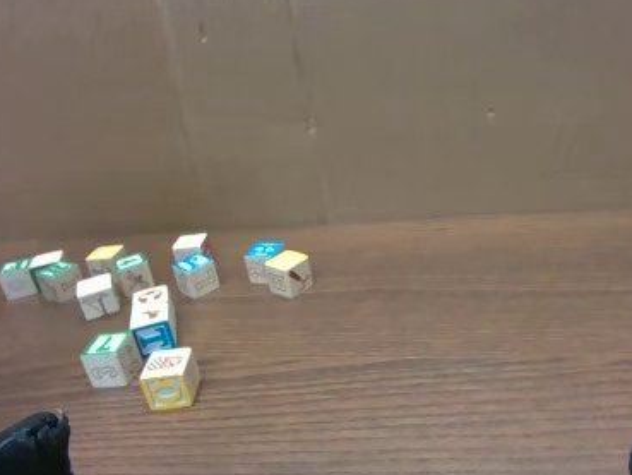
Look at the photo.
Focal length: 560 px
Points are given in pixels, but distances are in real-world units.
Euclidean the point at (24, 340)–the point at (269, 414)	10.9 in.
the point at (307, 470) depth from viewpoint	12.9 in.
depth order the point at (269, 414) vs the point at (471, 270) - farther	The point at (471, 270).
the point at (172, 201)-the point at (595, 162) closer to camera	The point at (595, 162).
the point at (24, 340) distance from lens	20.7 in.
